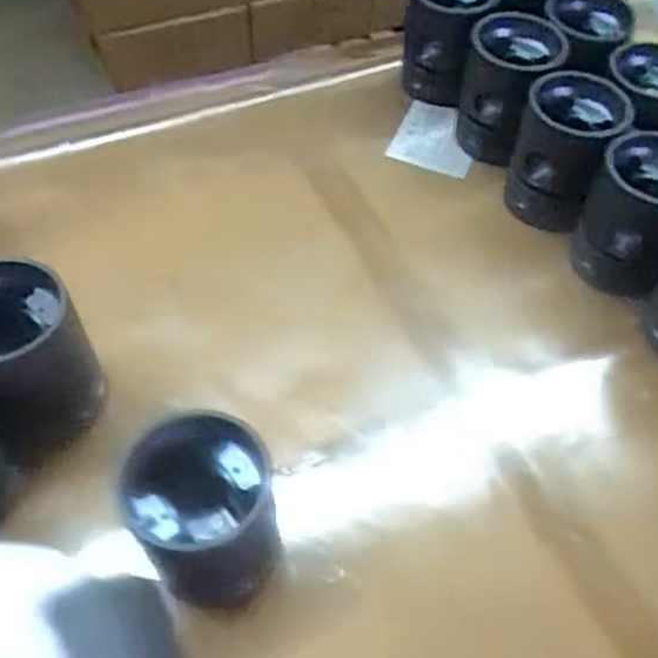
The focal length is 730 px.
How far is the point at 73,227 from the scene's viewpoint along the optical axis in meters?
0.718

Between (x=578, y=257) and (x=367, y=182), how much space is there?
0.229m

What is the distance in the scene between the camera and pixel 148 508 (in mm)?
433

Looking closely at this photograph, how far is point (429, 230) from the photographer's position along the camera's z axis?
738mm

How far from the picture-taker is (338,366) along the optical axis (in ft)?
2.025

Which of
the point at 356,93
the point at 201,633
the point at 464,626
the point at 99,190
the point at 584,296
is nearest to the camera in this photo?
the point at 201,633

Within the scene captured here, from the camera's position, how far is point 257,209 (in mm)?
742

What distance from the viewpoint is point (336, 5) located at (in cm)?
212.2

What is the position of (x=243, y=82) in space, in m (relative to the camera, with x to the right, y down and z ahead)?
(-0.088, -0.256, 0.799)

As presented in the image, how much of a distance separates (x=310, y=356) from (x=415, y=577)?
20.5 centimetres

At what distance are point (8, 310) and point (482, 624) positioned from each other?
421 millimetres

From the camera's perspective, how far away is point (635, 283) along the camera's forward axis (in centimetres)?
64.1

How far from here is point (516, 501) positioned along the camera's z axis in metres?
0.584

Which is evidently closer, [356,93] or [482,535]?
[482,535]

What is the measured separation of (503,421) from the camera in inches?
23.83

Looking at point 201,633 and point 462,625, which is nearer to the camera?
point 201,633

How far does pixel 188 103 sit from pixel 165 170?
92 mm

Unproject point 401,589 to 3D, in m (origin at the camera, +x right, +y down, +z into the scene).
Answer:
(0.056, 0.203, 0.548)

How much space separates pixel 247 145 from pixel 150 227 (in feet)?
0.445

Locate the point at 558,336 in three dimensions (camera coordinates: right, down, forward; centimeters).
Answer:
(20.5, 0.7, 63.9)

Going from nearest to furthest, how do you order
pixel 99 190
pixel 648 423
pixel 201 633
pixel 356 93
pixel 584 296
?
pixel 201 633 < pixel 648 423 < pixel 584 296 < pixel 99 190 < pixel 356 93

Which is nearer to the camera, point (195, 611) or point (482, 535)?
point (195, 611)

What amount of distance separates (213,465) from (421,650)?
222 mm
